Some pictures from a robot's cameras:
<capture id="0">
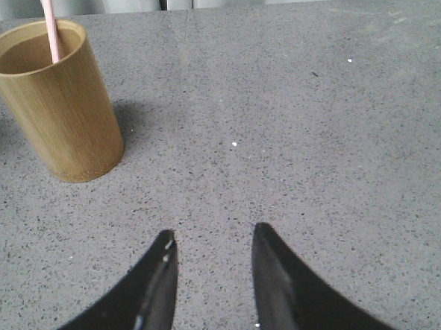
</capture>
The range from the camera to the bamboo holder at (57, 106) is 283mm.
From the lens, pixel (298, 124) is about 398mm away.
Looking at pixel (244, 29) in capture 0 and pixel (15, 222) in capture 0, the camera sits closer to pixel (15, 222) in capture 0.
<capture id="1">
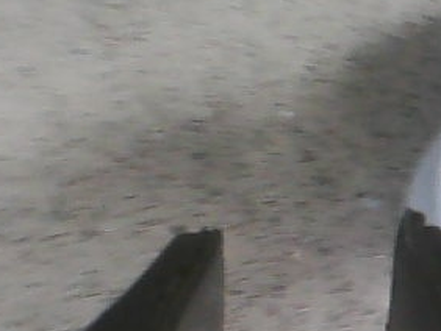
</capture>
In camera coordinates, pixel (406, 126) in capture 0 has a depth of 388mm.
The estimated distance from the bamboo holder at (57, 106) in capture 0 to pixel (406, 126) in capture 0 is 336mm.
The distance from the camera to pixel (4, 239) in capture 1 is 257mm.
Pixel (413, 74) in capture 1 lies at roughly 254mm from the camera.
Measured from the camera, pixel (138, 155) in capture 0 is 378mm away.
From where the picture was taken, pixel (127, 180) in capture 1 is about 256mm away.
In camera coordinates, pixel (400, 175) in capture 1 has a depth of 251mm.
